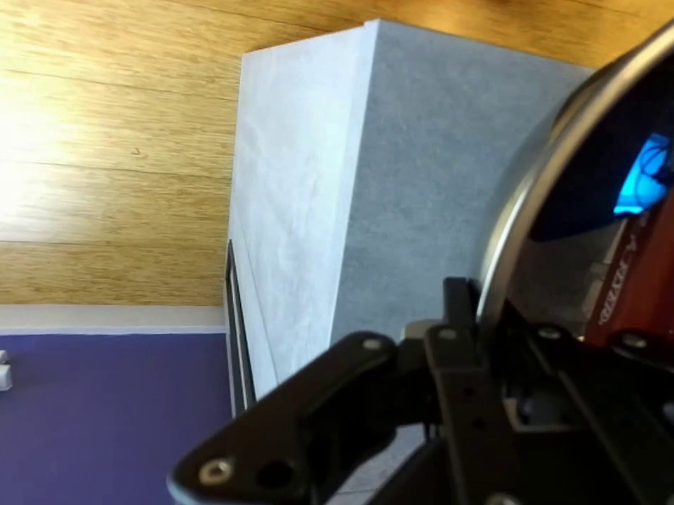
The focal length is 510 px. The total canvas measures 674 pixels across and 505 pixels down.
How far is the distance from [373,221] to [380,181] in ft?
0.06

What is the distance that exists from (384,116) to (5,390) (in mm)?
741

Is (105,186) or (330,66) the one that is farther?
(105,186)

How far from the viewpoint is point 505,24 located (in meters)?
0.96

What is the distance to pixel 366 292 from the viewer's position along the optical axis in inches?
8.89

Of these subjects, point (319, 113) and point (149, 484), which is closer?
point (319, 113)

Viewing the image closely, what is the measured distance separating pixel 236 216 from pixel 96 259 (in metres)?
0.32

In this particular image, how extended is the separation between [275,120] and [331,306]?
259 millimetres

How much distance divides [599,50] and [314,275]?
1.03 meters

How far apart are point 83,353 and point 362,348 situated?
827 millimetres

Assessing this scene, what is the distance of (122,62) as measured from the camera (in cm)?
85.7

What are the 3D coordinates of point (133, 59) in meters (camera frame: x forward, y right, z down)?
(0.858, -0.326, -0.311)

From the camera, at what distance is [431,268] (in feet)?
0.75

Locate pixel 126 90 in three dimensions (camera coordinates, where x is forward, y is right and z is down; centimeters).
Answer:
(87.0, -34.1, -26.5)

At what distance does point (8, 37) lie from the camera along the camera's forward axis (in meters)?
0.82

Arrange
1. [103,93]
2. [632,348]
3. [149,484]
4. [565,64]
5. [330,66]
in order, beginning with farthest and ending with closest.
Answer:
[103,93] > [149,484] > [330,66] > [565,64] > [632,348]

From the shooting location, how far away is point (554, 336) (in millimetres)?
122

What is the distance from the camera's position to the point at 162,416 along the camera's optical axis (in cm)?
71.1

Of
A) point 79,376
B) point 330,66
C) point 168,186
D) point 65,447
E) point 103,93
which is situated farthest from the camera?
point 168,186

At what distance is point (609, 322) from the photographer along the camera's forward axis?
19.0 centimetres

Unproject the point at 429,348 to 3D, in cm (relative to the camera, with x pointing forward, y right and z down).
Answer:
(11.9, 2.2, 2.3)

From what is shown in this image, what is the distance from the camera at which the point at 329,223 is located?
0.24 m
